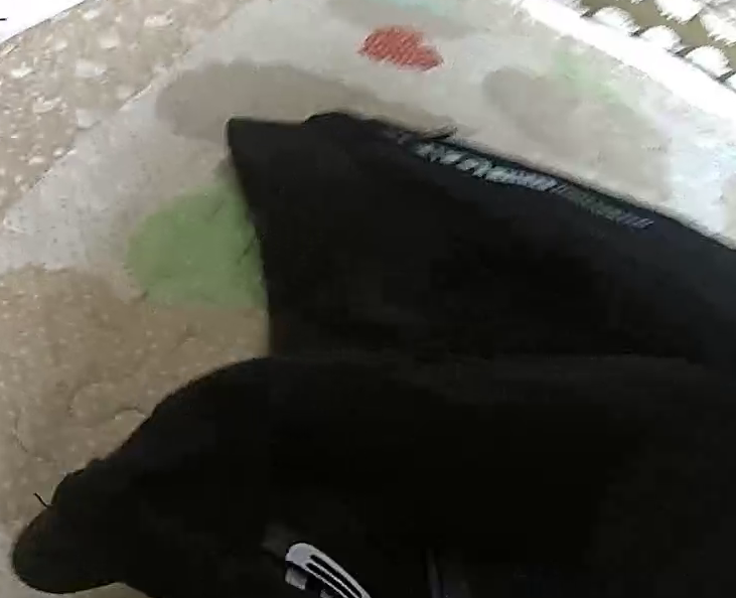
Depth order question: does pixel (x=497, y=20) come after pixel (x=101, y=80) going away from the camera? Answer yes or no. Answer: yes
Depth order question: does pixel (x=349, y=204) come after pixel (x=335, y=103) going away from the camera? Answer yes or no. Answer: no
Depth order question: does pixel (x=195, y=186) come after pixel (x=581, y=61) going away from the camera? Answer yes or no. Answer: no
Would you say pixel (x=134, y=154) sits under 9.8 cm away from the camera? Answer yes or no. Answer: no
Between pixel (x=349, y=204) and pixel (x=101, y=80), what's the distance? Answer: 15.2 cm
